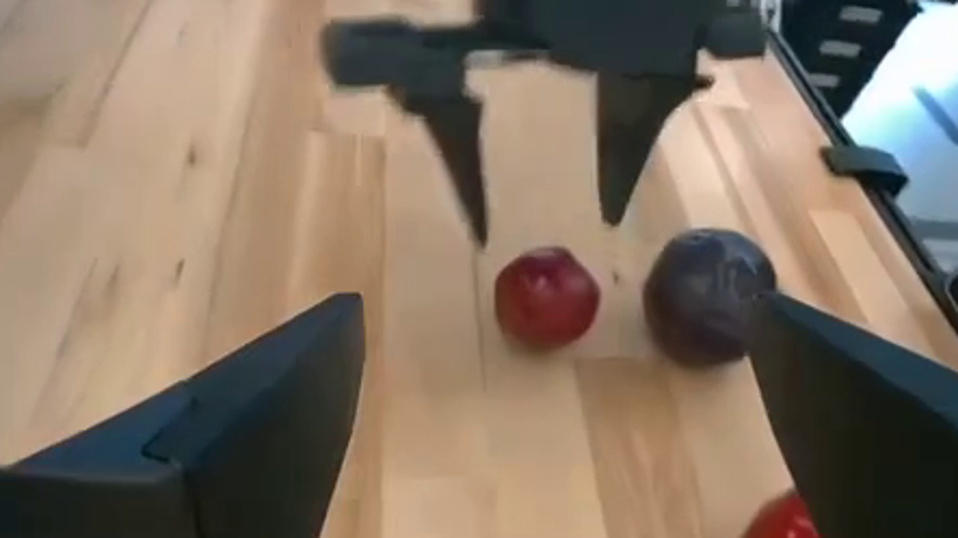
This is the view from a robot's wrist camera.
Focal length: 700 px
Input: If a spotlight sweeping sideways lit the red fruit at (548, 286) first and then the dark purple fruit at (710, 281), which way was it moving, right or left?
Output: right
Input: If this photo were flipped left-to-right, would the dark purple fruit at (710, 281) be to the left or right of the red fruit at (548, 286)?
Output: left
